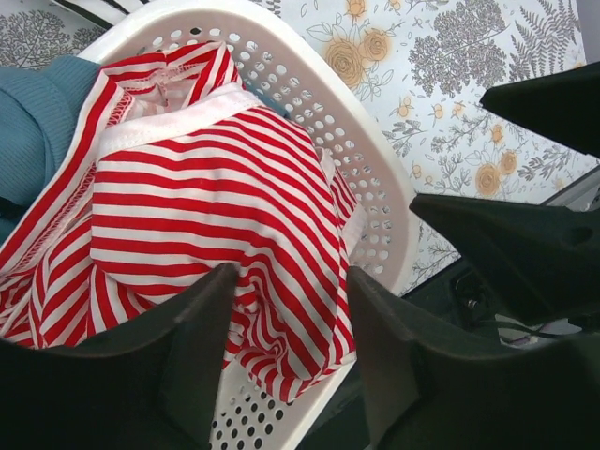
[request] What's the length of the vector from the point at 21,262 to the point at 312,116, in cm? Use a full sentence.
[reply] The point at 21,262 and the point at 312,116 are 19.6 centimeters apart.
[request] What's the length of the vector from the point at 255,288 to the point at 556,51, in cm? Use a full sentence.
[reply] The point at 255,288 and the point at 556,51 are 52.5 centimeters apart.
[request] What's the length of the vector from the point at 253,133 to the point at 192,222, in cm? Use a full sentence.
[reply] The point at 253,133 and the point at 192,222 are 5.1 centimeters apart.
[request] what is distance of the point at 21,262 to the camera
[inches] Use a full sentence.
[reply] The depth of the point at 21,262 is 7.0 inches.
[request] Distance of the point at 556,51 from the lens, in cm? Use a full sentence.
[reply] The point at 556,51 sits 45.8 centimeters from the camera.
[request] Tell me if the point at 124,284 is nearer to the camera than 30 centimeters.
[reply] yes
